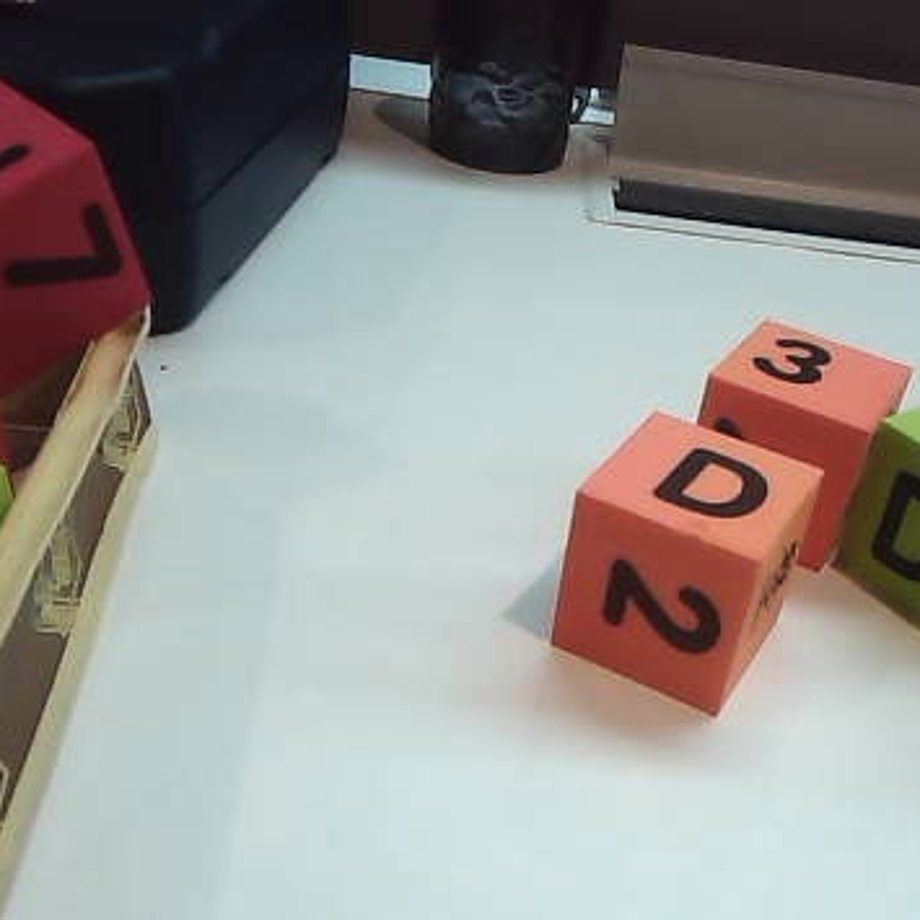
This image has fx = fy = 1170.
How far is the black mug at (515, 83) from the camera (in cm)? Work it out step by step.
Physical span ~ 7.5 cm
Edge pixels: (434, 78), (578, 88)
Span in pixels = sqrt((578 - 434)**2 + (88 - 78)**2) = 144 px
Depth = focal length * physical span / span in pixels = 1170 * 7.5 / 144 = 60.9 cm
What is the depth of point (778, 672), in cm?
32.5
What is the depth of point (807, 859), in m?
0.27
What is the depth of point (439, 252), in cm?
52.0
